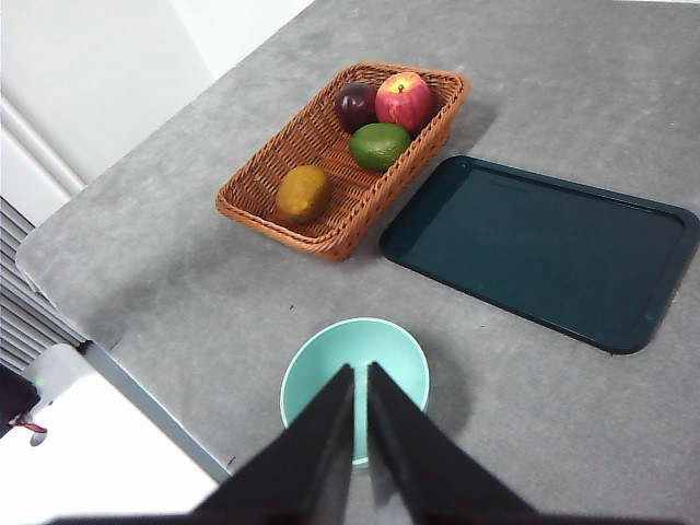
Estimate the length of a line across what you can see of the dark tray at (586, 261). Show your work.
Physical size ≈ 26.6 cm
Edge pixels: (420, 188), (673, 291)
Apparent size = √((673 − 420)² + (291 − 188)²) = 273 px
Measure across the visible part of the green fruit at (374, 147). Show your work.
Physical size ≈ 6.2 cm
Edge pixels: (358, 163), (397, 125)
Apparent size = √((397 − 358)² + (163 − 125)²) = 54 px
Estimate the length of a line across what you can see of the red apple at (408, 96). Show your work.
Physical size ≈ 6.1 cm
Edge pixels: (398, 122), (417, 75)
Apparent size = √((417 − 398)² + (122 − 75)²) = 51 px
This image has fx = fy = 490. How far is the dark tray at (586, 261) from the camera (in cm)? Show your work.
Distance = focal length × physical size ÷ apparent size = 490 × 26.6 ÷ 273 = 47.7 cm
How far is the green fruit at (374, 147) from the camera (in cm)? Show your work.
Distance = focal length × physical size ÷ apparent size = 490 × 6.2 ÷ 54 = 56.3 cm
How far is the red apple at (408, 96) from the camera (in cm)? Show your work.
Distance = focal length × physical size ÷ apparent size = 490 × 6.1 ÷ 51 = 58.6 cm
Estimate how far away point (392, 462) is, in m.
0.087
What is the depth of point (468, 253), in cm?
49.0
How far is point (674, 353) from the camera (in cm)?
37.9
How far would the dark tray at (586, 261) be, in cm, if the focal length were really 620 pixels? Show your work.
Distance = focal length × physical size ÷ apparent size = 620 × 26.6 ÷ 273 = 60.4 cm
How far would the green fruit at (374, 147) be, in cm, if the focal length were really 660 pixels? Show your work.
Distance = focal length × physical size ÷ apparent size = 660 × 6.2 ÷ 54 = 75.8 cm
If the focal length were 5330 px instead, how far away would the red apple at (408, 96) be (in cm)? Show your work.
Distance = focal length × physical size ÷ apparent size = 5330 × 6.1 ÷ 51 = 637.5 cm
